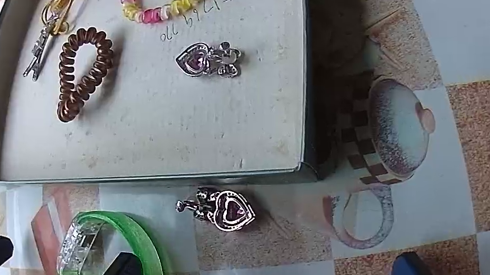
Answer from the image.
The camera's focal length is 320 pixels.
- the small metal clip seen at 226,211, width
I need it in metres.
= 0.016
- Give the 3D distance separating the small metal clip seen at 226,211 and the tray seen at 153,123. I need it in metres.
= 0.064
